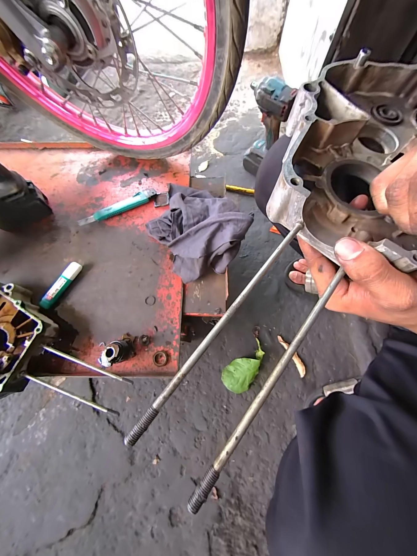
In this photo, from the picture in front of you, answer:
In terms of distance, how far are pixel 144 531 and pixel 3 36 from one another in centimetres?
89.1

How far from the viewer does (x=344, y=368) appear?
50.4 centimetres

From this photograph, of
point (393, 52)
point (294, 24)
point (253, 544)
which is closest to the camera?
point (253, 544)

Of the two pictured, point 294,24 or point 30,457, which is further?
point 294,24

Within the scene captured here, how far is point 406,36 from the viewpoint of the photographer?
54.0 cm

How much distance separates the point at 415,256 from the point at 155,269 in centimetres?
39.5

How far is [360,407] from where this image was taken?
0.733 ft

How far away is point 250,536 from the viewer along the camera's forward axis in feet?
1.327

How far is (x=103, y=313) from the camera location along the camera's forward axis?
15.91 inches

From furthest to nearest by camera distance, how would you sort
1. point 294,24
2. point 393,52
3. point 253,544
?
1. point 294,24
2. point 393,52
3. point 253,544

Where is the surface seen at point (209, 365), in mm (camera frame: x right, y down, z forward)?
(4, 226, 520)

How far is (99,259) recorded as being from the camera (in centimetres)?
44.5

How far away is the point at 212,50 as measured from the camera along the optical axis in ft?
1.004

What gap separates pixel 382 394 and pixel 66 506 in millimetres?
650

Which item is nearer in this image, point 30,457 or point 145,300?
point 145,300

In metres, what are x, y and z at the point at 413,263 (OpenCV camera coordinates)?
(0.133, -0.009, 0.130)

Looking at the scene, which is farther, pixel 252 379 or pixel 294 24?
pixel 294 24

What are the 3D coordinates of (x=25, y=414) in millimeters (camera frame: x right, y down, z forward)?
(-448, 334, 493)

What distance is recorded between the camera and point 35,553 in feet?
1.334

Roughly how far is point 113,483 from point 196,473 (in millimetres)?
184

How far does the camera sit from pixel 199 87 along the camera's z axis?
370 mm

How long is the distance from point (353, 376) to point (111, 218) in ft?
2.298

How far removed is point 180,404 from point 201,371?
0.090 m
